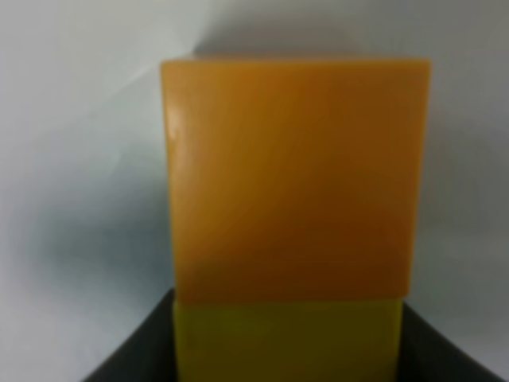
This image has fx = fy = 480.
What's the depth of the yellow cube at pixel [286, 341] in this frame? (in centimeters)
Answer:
10.4 centimeters
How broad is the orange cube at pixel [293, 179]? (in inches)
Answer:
1.9 inches
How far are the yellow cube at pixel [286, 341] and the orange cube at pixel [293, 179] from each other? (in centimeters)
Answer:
3.6 centimeters
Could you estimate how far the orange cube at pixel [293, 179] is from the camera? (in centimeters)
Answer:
9.4 centimeters
